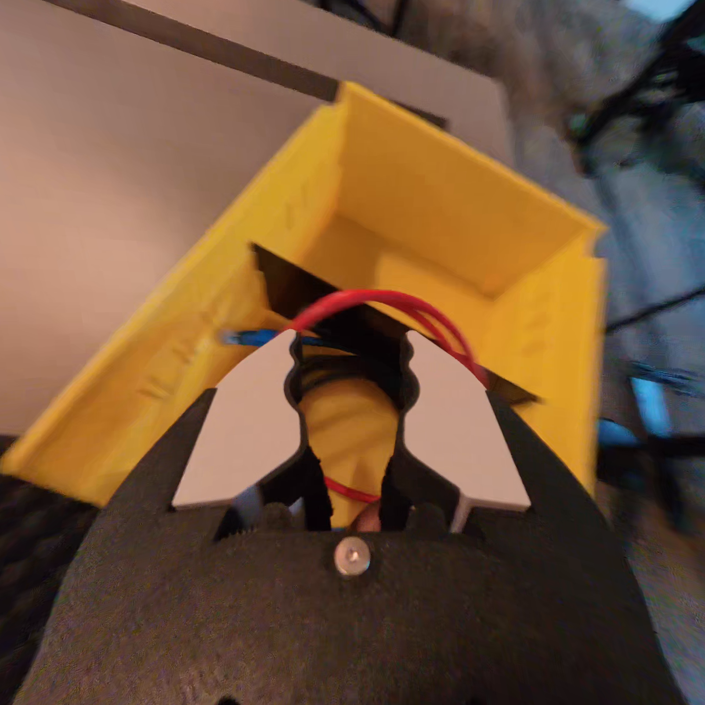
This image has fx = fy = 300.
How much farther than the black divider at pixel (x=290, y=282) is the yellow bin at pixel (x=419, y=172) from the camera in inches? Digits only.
1.8
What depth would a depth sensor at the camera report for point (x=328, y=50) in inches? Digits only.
15.3
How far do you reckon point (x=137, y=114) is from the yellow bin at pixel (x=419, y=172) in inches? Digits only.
10.8
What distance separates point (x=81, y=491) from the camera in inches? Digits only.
5.0
